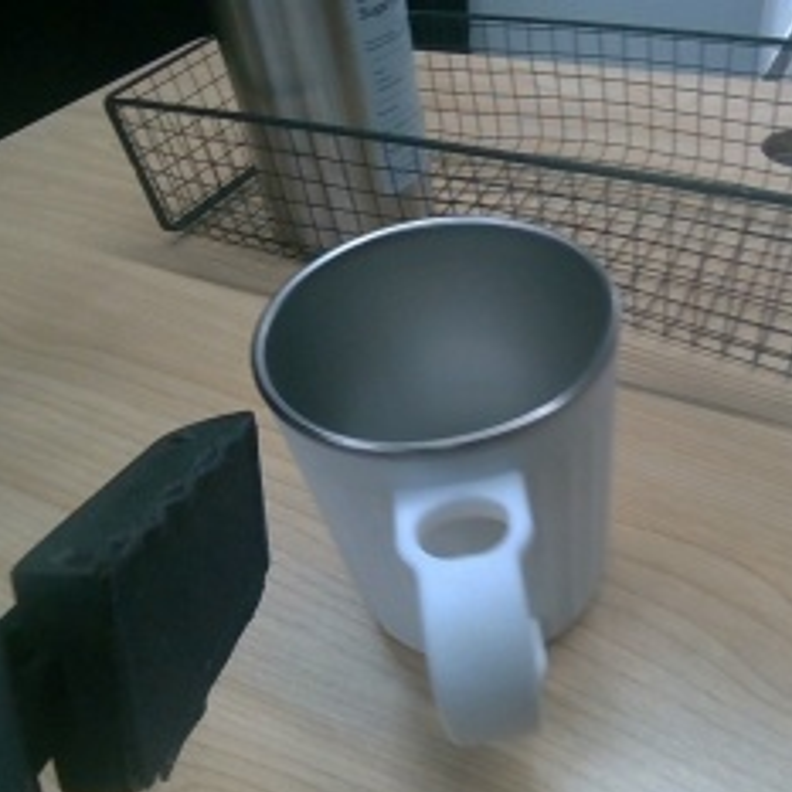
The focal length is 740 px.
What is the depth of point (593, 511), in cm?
18.6
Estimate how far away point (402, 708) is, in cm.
21.2
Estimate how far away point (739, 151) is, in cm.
41.9
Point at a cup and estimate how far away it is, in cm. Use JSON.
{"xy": [436, 345], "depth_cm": 22.6}
